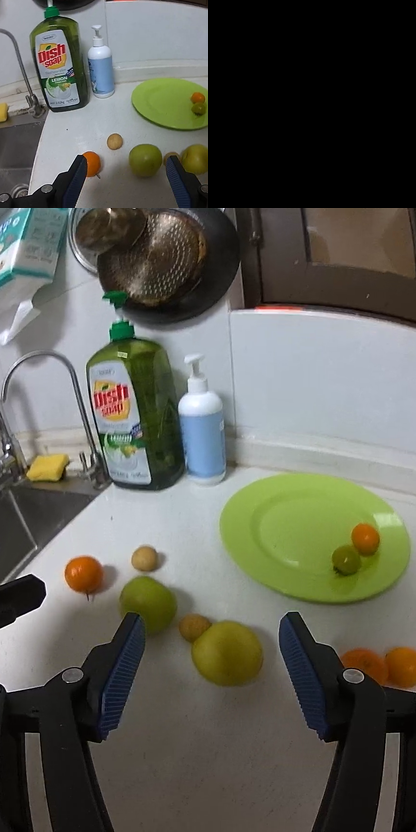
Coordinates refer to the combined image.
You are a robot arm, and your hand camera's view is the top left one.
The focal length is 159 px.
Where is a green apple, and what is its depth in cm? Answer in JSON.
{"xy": [145, 160], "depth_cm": 21.2}
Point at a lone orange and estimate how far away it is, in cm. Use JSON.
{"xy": [92, 163], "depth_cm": 22.0}
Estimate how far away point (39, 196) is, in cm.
6.6
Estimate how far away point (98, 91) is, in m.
0.399
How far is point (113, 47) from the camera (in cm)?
42.5
